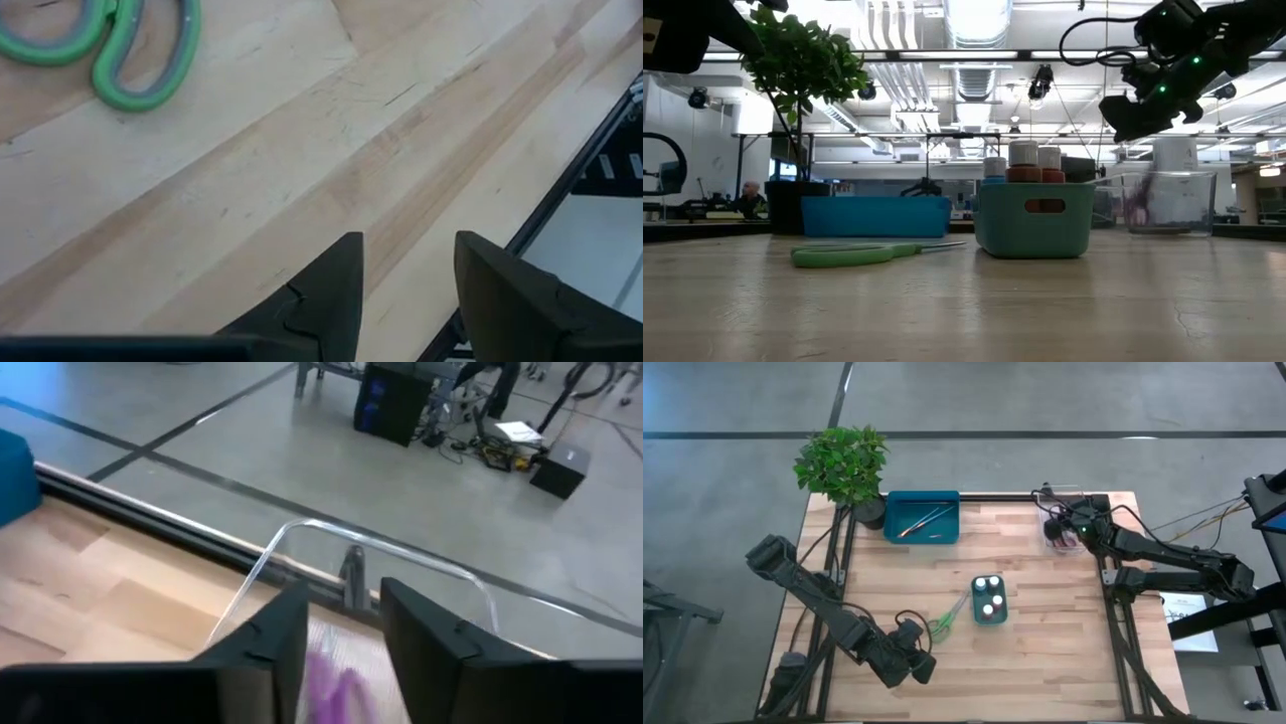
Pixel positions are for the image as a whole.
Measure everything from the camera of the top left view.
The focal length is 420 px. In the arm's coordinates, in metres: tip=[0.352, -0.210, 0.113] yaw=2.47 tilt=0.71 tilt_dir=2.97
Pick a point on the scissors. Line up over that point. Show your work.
Scissors: at (93, 9)
Going straight down, the gripper lands at: (244, 206)
Error right in the picture ≈ -0.063 m
Error up in the picture ≈ 0.085 m
Picture right, in the arm's axes = (cos(yaw), sin(yaw)) = (cos(2.47), sin(2.47)) = (-0.783, 0.622)
Picture up, in the arm's axes = (-sin(yaw), cos(yaw)) = (-0.622, -0.783)
Move = error right * picture right + error up * picture up = -0.063 * (-0.783, 0.622) + 0.085 * (-0.622, -0.783) = (-0.004, -0.106) m
Target = tip + move = (0.352, -0.210) + (-0.004, -0.106) = (0.348, -0.316) m
Distance to move = sqrt((-0.004)^2 + (-0.106)^2) = 0.106 m
Lined up before moving (within 0.02 m)? 0.106 >= 0.02, so no
